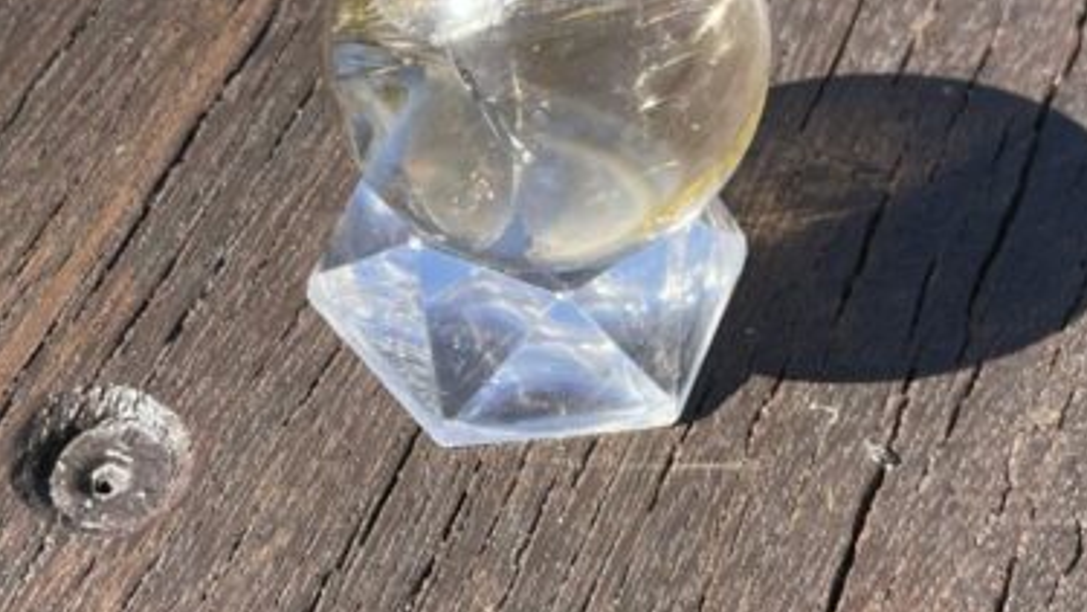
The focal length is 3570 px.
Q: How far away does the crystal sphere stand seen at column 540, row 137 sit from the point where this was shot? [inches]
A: around 9.6 in
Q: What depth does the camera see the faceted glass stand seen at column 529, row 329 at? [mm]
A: around 252 mm
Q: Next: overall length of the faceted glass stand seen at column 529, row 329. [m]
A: around 0.028 m
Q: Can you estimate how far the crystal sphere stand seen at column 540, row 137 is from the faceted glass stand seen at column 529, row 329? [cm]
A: around 1.5 cm
